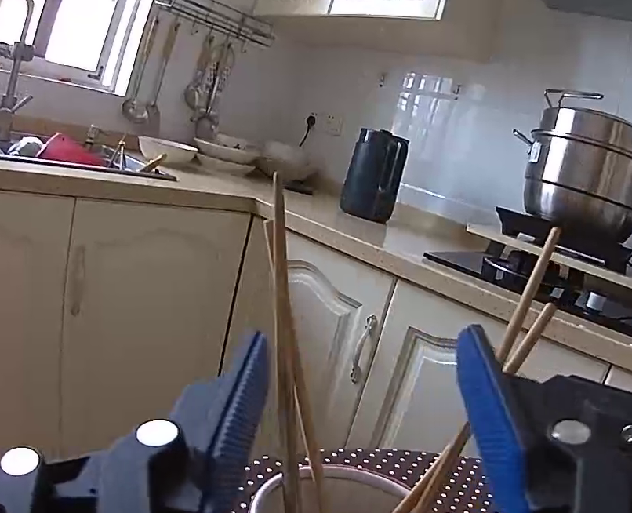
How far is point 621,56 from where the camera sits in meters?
1.046

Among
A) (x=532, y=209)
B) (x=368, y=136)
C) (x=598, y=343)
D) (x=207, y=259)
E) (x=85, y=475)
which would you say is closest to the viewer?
(x=85, y=475)

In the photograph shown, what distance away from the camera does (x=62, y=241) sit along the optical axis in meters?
0.800

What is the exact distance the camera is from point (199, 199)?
0.998 metres

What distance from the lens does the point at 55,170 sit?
785 millimetres

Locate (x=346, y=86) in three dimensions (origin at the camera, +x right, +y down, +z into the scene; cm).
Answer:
(10.9, -62.3, 170.0)

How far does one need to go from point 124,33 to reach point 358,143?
844 mm

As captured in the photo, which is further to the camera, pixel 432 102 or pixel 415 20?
pixel 432 102

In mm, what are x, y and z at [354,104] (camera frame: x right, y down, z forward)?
(136, -547, 1683)

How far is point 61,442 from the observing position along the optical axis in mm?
909

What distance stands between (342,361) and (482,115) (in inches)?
34.43

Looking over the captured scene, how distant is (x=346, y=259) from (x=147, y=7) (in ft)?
3.400

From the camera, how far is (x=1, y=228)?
0.701 meters

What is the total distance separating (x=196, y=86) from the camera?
5.031ft

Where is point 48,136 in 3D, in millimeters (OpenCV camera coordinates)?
(-760, -318, 1177)

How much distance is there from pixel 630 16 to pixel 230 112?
135.4 cm

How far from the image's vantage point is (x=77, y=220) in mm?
810

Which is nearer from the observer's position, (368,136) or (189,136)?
(368,136)

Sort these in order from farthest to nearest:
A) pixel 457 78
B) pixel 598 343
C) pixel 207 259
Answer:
1. pixel 457 78
2. pixel 207 259
3. pixel 598 343

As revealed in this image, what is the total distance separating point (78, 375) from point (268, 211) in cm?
55.9

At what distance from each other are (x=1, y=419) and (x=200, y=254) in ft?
1.889

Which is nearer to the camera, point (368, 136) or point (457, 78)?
point (368, 136)

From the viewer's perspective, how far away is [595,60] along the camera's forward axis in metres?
1.102
